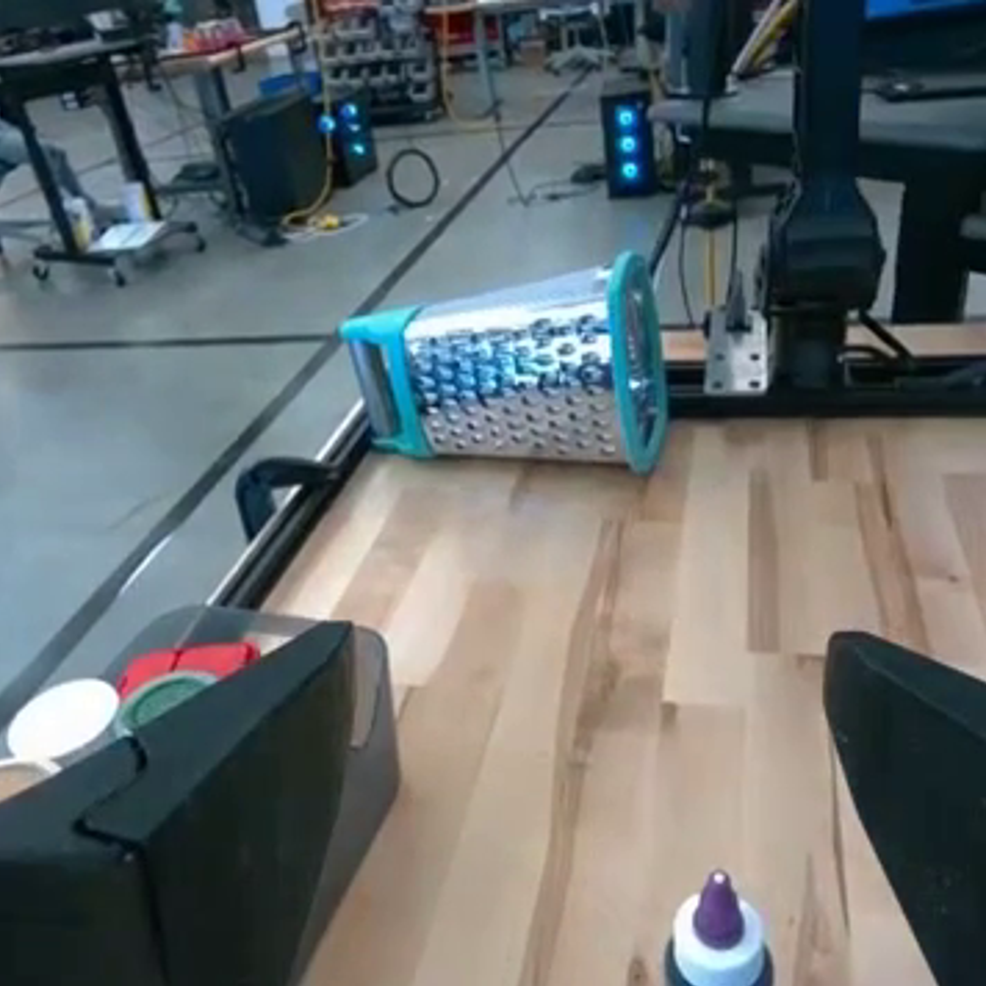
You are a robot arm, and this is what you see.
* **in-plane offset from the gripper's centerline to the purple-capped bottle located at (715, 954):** right by 0.051 m, down by 0.163 m
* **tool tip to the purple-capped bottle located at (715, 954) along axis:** 0.111 m
